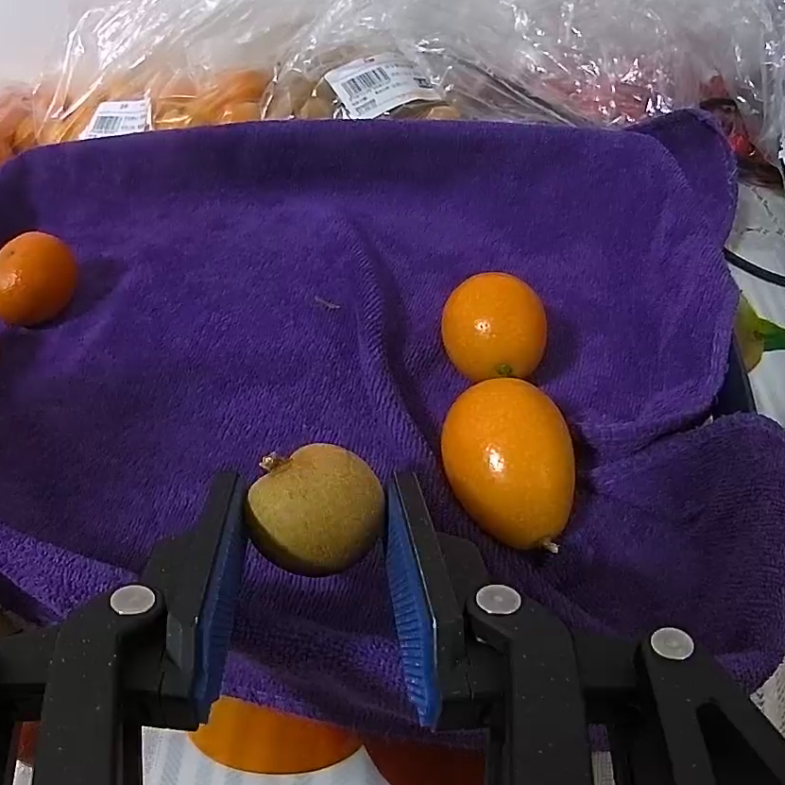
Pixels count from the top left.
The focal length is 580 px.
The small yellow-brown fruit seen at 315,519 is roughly 2.7 cm across.
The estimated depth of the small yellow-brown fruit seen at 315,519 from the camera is 10.4 cm.
